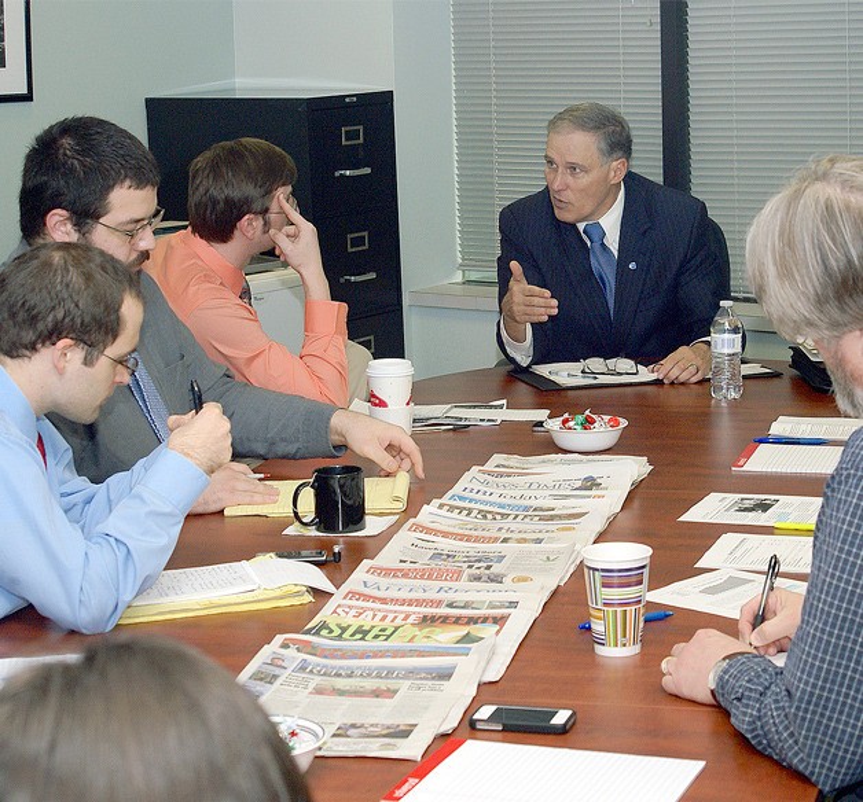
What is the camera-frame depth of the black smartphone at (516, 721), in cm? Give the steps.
Opposite edges: (471, 717), (574, 723)
Real size across the line of sight ~ 11.2 cm
Size in pixels = sqrt((574 - 471)**2 + (723 - 717)**2) = 103 px
Focal length ~ 1420 px
Distance = focal length * real size / size in pixels = 1420 * 11.2 / 103 = 154.4 cm
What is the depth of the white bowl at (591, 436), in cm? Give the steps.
Opposite edges: (545, 429), (627, 424)
Real size across the line of sight ~ 15.9 cm
Size in pixels = sqrt((627 - 545)**2 + (429 - 424)**2) = 82 px
Distance = focal length * real size / size in pixels = 1420 * 15.9 / 82 = 275.3 cm
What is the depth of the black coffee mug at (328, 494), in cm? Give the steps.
Opposite edges: (292, 500), (365, 500)
Real size across the line of sight ~ 11.8 cm
Size in pixels = 365 - 292 = 73 px
Distance = focal length * real size / size in pixels = 1420 * 11.8 / 73 = 229.5 cm
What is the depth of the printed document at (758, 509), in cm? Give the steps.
Opposite edges: (690, 507), (817, 513)
Real size across the line of sight ~ 20.9 cm
Size in pixels = sqrt((817 - 690)**2 + (513 - 507)**2) = 127 px
Distance = focal length * real size / size in pixels = 1420 * 20.9 / 127 = 233.7 cm
